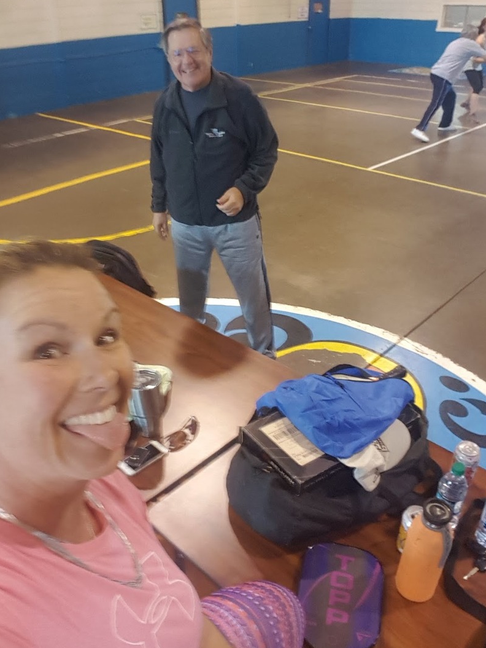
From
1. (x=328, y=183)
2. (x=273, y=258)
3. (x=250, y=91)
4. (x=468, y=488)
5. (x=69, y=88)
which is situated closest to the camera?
(x=468, y=488)

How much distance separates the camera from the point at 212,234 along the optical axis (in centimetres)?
287

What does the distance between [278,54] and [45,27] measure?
6.57m

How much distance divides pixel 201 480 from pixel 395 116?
9.09 m

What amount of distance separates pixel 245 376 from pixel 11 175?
19.6 ft

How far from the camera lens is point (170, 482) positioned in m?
1.65

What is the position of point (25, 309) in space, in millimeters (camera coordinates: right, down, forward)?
(-345, -24, 878)

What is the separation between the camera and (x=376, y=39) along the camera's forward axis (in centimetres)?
1572

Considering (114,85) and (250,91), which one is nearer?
(250,91)

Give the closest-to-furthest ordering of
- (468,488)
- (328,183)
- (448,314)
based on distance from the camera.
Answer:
1. (468,488)
2. (448,314)
3. (328,183)

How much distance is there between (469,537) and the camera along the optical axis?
4.88 ft

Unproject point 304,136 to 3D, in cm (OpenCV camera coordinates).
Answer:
(92, -281, 831)

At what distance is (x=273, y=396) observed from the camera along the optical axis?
5.53ft

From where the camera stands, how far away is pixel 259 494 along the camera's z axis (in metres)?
1.47

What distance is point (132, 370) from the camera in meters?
0.99

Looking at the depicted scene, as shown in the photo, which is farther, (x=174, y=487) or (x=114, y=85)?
(x=114, y=85)

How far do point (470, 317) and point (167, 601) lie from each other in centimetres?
337

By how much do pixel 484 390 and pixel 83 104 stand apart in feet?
33.9

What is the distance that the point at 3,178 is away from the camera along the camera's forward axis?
678 centimetres

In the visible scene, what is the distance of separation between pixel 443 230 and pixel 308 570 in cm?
448

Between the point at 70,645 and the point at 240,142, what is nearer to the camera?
the point at 70,645

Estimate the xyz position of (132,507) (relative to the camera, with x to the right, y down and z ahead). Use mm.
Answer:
(-238, 393, 1215)

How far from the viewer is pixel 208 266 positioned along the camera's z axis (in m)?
3.08
